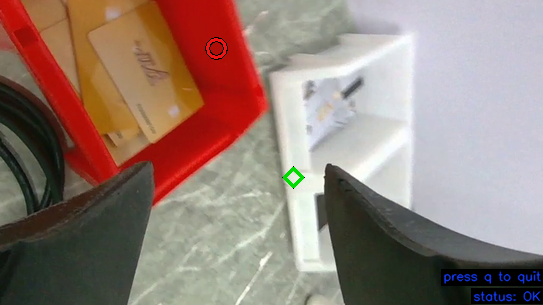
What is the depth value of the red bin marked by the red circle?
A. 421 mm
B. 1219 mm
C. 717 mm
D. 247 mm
D
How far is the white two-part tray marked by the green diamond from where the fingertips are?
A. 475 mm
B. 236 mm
B
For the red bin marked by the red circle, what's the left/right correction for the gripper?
19 mm left
